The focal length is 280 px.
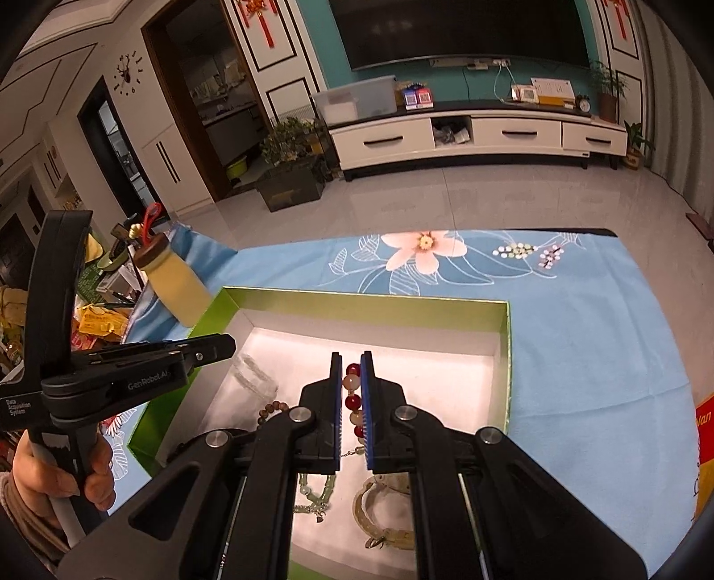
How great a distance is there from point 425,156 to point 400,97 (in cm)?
41.3

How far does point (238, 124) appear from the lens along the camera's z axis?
2.707 m

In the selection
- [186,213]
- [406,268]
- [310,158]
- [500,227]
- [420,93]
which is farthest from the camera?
[186,213]

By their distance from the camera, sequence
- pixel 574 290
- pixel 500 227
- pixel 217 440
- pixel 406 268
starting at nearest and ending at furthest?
pixel 217 440 < pixel 574 290 < pixel 406 268 < pixel 500 227

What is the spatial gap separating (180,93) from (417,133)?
84.68 inches

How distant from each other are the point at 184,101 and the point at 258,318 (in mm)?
2678

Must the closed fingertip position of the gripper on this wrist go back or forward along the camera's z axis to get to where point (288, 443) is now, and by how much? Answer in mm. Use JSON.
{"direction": "back", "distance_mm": 65}

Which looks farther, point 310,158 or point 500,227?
point 310,158

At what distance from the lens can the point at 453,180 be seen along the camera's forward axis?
139.7 cm

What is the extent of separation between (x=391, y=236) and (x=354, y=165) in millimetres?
1419

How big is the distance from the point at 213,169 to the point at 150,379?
2.799 metres

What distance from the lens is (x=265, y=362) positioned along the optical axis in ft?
0.919

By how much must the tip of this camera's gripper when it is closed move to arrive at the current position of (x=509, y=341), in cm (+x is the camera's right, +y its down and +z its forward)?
(9.4, -0.5, 1.7)

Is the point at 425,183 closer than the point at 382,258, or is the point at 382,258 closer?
the point at 382,258

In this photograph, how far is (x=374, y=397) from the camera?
0.291ft

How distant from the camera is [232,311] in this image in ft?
0.945

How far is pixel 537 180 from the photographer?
1.223m

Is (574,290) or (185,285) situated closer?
(574,290)

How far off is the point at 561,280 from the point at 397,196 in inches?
49.95

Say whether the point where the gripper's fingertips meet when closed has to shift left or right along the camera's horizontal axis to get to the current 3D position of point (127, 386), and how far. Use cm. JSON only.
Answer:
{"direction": "left", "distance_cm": 10.1}

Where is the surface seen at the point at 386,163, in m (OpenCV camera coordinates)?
(0.207, -0.792, 1.584)

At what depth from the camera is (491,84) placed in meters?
1.232

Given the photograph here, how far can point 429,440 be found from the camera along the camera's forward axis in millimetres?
64

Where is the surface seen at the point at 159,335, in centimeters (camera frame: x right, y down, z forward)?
(-30.8, 7.2, 35.5)

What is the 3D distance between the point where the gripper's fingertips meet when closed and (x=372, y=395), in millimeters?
40

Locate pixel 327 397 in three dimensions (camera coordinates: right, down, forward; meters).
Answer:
(-0.009, 0.037, 0.088)

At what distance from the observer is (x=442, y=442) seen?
6.2 cm
